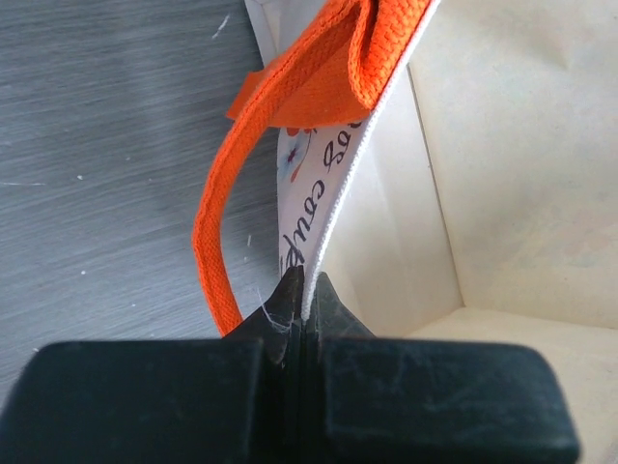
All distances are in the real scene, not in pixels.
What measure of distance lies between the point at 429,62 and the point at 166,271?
11.12 inches

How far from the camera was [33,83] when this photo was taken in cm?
26.0

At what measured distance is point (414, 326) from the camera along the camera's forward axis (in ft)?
1.27

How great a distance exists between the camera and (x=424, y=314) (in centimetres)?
38.9

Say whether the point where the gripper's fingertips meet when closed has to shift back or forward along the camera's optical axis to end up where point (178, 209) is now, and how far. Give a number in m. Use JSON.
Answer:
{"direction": "forward", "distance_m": 0.157}

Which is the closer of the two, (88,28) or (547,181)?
(88,28)

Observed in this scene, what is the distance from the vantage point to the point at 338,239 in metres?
0.35

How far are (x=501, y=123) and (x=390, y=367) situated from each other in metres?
0.32

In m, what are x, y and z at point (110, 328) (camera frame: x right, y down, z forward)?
(-0.161, 0.076, 0.303)

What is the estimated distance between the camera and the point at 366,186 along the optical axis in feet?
1.16

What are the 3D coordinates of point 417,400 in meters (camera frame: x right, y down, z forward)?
(0.009, 0.014, 0.031)

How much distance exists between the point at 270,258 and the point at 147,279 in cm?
10.4

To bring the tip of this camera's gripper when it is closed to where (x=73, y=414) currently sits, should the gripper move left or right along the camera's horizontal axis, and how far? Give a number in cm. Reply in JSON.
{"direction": "left", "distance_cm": 1.7}

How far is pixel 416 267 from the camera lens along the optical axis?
381 millimetres

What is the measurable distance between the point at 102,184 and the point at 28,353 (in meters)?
0.14

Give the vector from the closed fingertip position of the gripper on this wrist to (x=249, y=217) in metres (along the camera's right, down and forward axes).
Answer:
(-0.050, -0.032, 0.179)

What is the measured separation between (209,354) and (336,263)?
12.76 inches

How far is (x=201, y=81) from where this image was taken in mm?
297

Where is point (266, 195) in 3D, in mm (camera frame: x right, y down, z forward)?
(-38, -33, 330)

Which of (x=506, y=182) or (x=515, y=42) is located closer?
(x=515, y=42)

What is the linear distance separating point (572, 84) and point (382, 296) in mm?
229

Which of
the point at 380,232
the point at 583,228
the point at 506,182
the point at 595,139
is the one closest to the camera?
the point at 595,139

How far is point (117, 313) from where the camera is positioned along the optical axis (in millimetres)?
303

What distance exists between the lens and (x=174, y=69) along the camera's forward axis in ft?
0.95

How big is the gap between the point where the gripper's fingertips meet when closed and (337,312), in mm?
52

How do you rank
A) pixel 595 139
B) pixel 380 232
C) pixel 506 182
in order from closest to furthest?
pixel 595 139
pixel 506 182
pixel 380 232
